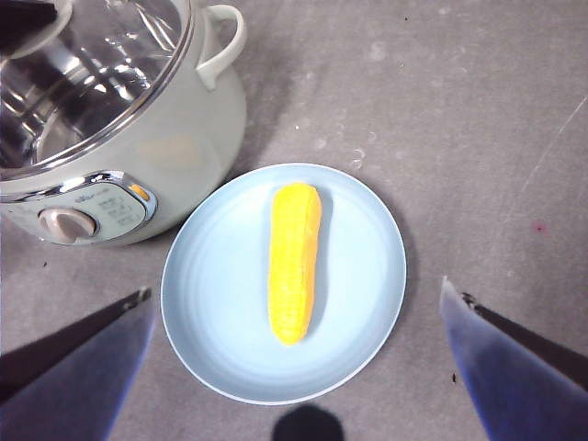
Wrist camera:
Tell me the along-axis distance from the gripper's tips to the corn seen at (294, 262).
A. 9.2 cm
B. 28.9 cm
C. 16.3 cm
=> C
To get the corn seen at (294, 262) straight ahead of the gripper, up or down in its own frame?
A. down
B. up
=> A
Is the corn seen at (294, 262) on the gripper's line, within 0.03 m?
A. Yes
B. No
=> B
